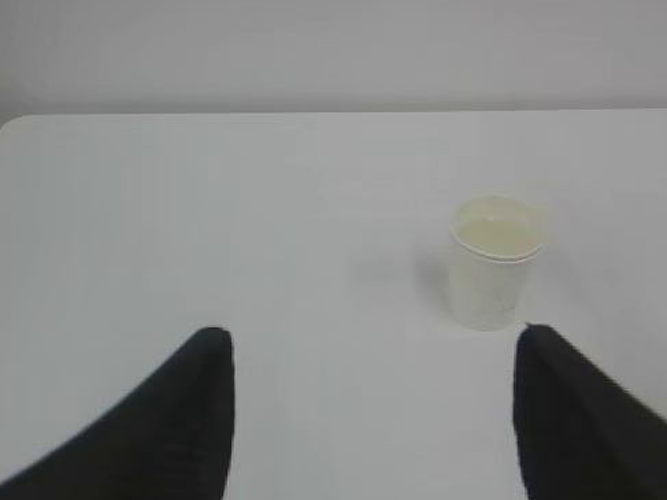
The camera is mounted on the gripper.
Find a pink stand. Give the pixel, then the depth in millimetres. not visible
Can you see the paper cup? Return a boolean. true
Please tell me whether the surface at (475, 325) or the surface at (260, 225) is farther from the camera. the surface at (260, 225)
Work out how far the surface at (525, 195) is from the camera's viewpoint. about 635 millimeters
